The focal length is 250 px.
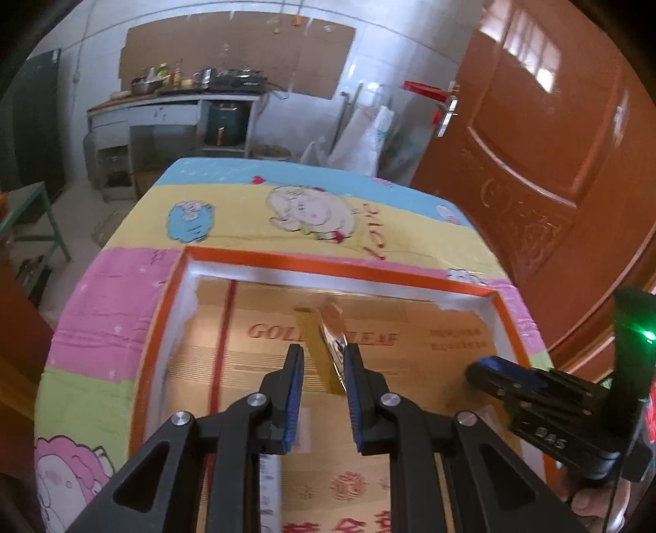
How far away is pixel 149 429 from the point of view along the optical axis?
9.3 centimetres

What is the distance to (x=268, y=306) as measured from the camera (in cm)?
18.1

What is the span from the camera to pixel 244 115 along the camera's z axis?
118.8 centimetres

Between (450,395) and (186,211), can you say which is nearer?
(450,395)

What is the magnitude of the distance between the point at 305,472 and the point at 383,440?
79mm

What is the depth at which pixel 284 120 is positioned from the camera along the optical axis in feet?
5.06

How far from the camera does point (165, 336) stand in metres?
0.13

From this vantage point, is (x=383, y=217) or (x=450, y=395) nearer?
(x=450, y=395)

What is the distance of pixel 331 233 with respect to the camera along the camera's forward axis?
26.5cm

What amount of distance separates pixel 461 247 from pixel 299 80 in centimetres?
179.4

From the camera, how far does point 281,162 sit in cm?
37.1

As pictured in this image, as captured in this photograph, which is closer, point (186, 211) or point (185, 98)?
point (186, 211)

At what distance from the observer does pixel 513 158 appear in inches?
18.78

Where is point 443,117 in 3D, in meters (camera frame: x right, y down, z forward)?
(0.439, -0.632, 0.711)

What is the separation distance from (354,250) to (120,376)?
0.24 meters

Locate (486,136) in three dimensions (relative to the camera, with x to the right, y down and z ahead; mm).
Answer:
(493, -461, 555)

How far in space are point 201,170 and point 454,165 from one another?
78.3 centimetres

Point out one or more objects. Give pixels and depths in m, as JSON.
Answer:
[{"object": "slim gold box", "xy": [321, 349], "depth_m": 0.169}]
